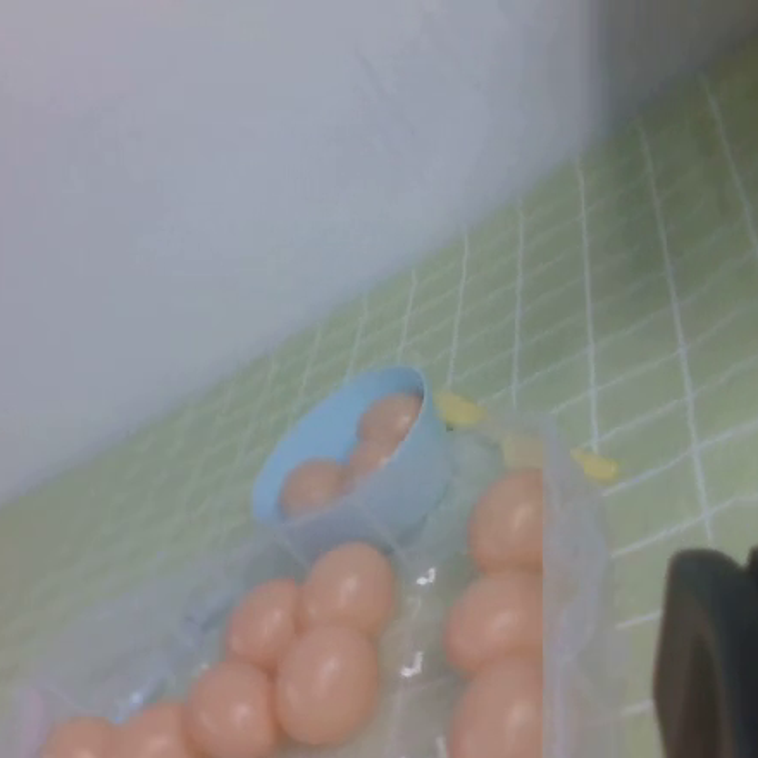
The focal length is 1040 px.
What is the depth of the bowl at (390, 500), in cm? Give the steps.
True size ≈ 10.6 cm
Edge pixels: (279, 535), (435, 410)
Size in pixels = √((435 - 279)² + (535 - 410)²) = 200 px
Depth = focal length · true size / size in pixels = 1040 · 10.6 / 200 = 55.1 cm
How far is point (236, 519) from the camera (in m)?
0.711
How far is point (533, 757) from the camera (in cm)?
35.8
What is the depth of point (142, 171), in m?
0.819
